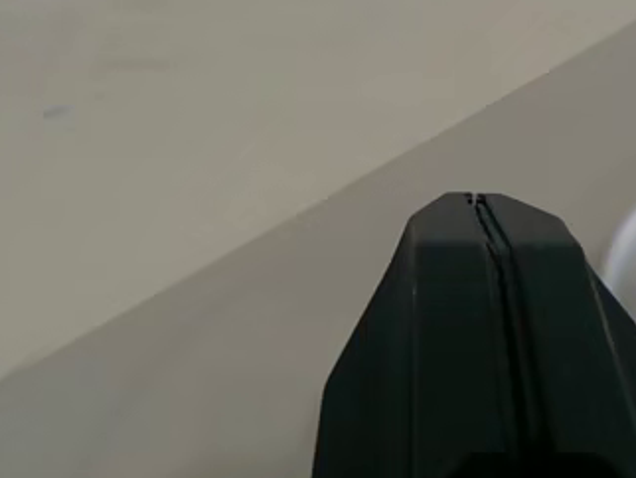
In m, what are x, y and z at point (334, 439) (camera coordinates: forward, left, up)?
(0.063, -0.001, -0.016)

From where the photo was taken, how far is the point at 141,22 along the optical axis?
38.8 centimetres

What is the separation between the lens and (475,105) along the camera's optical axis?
0.292 metres

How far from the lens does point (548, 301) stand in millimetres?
67

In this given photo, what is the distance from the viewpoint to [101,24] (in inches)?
15.42

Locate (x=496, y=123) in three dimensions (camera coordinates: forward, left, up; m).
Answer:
(0.278, -0.065, 0.042)

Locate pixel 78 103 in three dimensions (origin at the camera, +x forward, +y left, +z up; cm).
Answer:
(32.7, 9.7, 5.6)

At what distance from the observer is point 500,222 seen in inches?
3.18

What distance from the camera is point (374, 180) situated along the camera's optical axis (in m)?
0.258

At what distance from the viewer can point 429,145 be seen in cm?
27.3

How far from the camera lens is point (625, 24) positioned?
33.2cm

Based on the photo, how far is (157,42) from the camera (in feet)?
1.214
